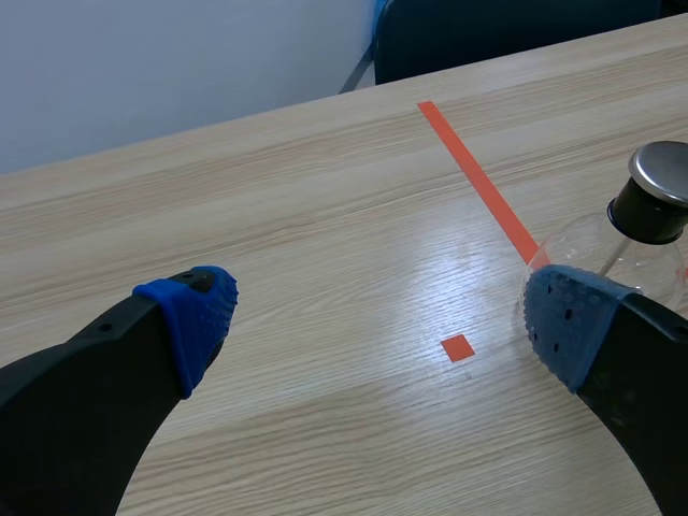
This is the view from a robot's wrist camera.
Can you tell how far the spot at pixel (85, 317) is from the camera? Use a full sentence. The camera is separated from the spot at pixel (85, 317) by 15.0 in.
What depth does the camera see the spot at pixel (309, 260) at? Use a full sentence. From the look of it, the spot at pixel (309, 260) is 15.6 in from the camera.
Let me know the depth of the spot at pixel (180, 157). Use a full sentence. The camera's distance to the spot at pixel (180, 157) comes out to 20.1 in.
